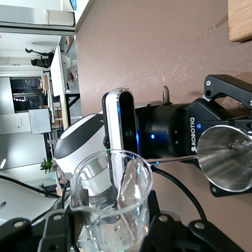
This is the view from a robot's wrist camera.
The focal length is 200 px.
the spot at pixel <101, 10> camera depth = 0.731 metres
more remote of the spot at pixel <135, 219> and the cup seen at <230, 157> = the cup seen at <230, 157>
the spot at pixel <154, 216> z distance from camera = 0.119 metres
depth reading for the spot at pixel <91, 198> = 0.151 metres
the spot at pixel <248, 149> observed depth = 0.162 metres
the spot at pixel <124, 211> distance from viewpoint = 0.123 metres
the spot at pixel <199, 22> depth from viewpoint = 0.308 metres
